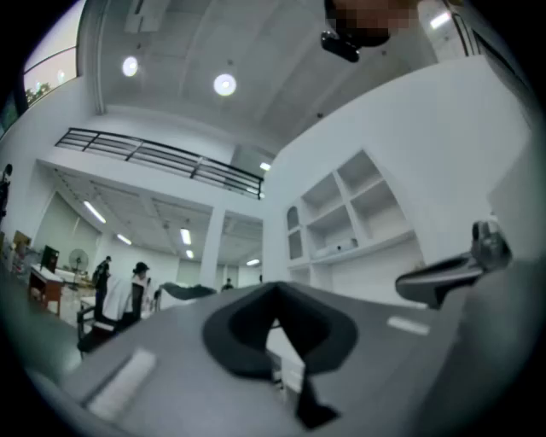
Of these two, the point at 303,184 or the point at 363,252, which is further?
the point at 303,184

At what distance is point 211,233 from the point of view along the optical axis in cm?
191.9

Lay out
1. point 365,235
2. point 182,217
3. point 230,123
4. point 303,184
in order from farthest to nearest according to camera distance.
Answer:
point 230,123 > point 182,217 > point 303,184 > point 365,235

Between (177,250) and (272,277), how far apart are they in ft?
18.690

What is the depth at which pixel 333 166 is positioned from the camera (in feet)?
4.233

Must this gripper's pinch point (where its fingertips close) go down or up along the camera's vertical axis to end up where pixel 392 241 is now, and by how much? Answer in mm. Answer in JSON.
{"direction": "down", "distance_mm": 71}

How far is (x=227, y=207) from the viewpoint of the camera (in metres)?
2.261

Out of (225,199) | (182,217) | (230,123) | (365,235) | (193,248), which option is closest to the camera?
(365,235)

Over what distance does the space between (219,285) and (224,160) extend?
21.952ft

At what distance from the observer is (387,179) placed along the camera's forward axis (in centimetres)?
57.5

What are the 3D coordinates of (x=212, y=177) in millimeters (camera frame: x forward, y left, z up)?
(2647, 1393, 931)

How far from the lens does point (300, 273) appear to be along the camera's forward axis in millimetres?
1161

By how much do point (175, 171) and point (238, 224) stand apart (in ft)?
6.242

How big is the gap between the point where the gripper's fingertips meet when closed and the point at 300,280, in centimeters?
117.8

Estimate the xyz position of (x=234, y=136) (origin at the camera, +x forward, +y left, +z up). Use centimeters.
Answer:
(349.4, 123.7, 252.4)

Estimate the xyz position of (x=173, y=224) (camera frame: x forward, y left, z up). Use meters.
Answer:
(3.145, 2.884, -0.180)

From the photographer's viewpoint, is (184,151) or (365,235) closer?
(365,235)

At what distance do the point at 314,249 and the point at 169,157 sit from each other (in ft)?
10.812

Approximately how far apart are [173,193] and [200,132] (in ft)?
8.796

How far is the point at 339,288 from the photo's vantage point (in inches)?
36.07

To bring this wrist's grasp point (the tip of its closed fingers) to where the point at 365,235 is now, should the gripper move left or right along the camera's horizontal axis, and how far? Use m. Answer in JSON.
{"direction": "right", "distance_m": 0.555}

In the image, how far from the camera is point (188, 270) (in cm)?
604.1

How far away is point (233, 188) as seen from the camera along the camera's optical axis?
9.491ft

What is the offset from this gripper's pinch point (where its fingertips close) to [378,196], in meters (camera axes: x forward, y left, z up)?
(0.619, -0.697, 0.202)

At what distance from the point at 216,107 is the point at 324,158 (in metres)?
4.659

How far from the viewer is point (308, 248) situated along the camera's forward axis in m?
0.987

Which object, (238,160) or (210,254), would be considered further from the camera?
(238,160)
